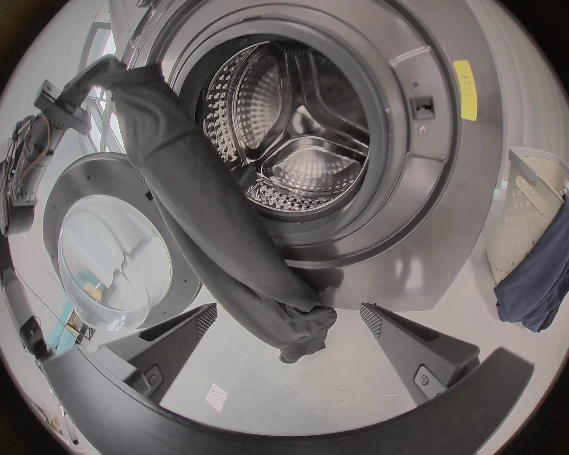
Which one is deeper in the image, the surface at x=292, y=244 or the surface at x=312, y=120?
surface at x=312, y=120
quick q: the surface at x=266, y=162 under 21 centimeters from the cam? Answer yes or no.
No
Tell me the distance between the surface at x=333, y=166 and the surface at x=266, y=162. Measure in centimeters.
22.4
